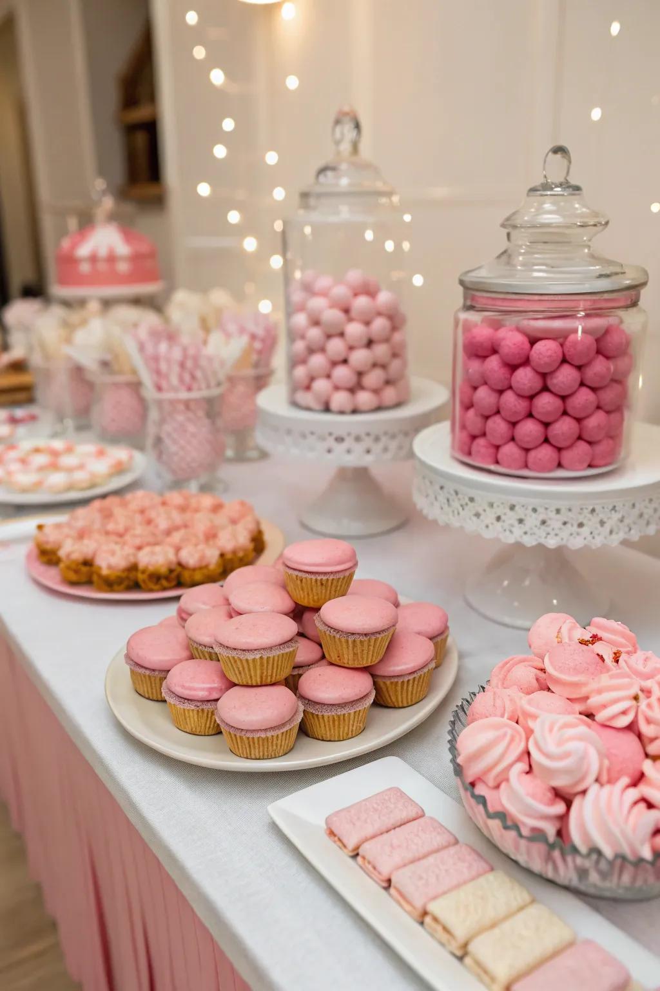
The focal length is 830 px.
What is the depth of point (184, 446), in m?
1.48
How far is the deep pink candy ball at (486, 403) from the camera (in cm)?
96.4
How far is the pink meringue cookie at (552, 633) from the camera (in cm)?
73.5
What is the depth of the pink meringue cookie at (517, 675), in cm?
69.5
